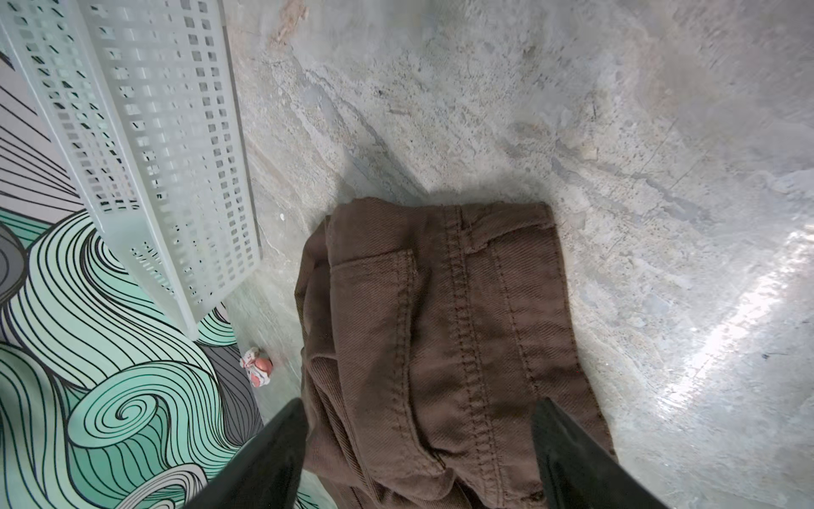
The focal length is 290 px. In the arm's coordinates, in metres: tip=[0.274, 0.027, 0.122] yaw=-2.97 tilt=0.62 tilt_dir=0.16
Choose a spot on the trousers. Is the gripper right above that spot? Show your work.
Trousers: pixel (440, 309)
Going straight down, the gripper lands at: (507, 286)
Offset right in the image ≈ -0.027 m
Offset up in the image ≈ -0.011 m
Image right, in the arm's axes = (cos(yaw), sin(yaw)) = (cos(-2.97), sin(-2.97)) = (-0.985, -0.171)
Image up, in the arm's axes = (-sin(yaw), cos(yaw)) = (0.171, -0.985)
Move = offset right · image right + offset up · image up = -0.027 · (-0.985, -0.171) + (-0.011) · (0.171, -0.985) = (0.025, 0.015) m
Goal = tip + move = (0.274, 0.027) + (0.025, 0.015) = (0.299, 0.042) m
Length of the move = √(0.025² + 0.015²) = 0.029 m
Lined up (within 0.02 m)? 0.029 ≥ 0.02, so no
